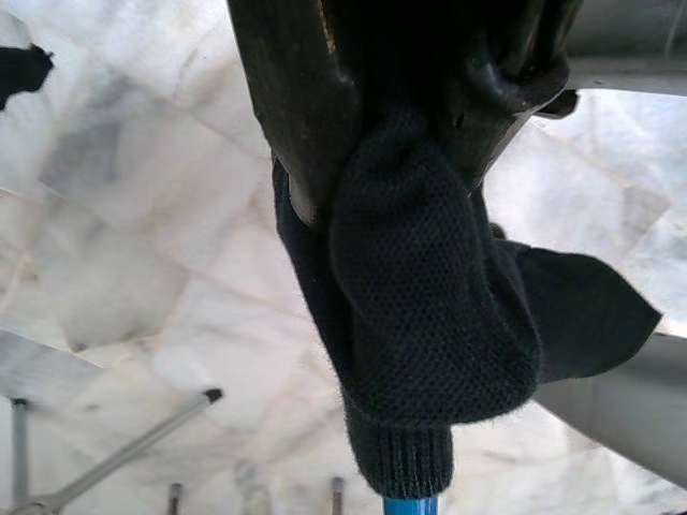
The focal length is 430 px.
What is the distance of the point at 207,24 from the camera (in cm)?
69.0

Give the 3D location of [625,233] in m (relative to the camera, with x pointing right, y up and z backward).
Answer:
(0.549, 0.058, -0.823)

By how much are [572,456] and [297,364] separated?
67.5cm

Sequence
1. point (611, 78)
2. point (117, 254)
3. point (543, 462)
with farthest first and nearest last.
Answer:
point (543, 462), point (117, 254), point (611, 78)

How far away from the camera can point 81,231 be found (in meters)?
0.807

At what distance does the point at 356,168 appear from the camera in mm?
61

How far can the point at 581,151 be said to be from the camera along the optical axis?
2.503 ft

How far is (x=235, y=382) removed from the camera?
3.009ft

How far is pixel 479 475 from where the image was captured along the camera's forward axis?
3.283 feet

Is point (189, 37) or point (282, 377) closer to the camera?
point (189, 37)

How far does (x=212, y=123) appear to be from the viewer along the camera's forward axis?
2.425 feet

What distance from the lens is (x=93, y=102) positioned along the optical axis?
71.4 cm

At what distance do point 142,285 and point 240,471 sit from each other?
504 millimetres

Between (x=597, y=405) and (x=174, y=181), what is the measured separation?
28.64 inches

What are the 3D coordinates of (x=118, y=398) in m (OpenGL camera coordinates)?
(-0.484, -0.291, -0.905)

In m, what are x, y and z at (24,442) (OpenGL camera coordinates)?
(-0.612, -0.344, -0.804)

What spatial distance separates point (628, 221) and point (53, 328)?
1.161 metres

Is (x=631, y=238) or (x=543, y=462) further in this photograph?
(x=543, y=462)

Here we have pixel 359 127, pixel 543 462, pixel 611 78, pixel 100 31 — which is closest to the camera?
pixel 359 127

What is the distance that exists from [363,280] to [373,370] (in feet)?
0.044

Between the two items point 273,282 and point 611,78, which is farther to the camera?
point 273,282

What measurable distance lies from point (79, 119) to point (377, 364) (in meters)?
0.846

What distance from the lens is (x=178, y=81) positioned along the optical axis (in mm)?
712
